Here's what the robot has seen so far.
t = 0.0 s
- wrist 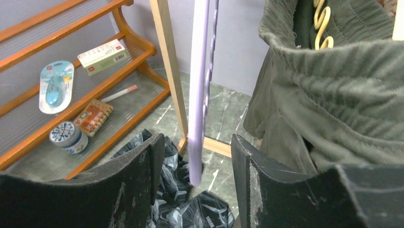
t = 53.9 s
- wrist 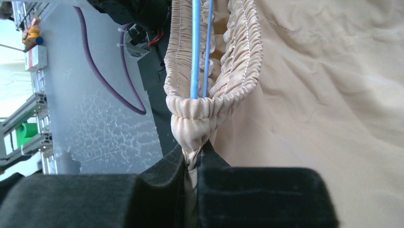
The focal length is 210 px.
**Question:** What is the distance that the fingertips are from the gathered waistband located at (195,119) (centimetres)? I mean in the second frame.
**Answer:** 4.8cm

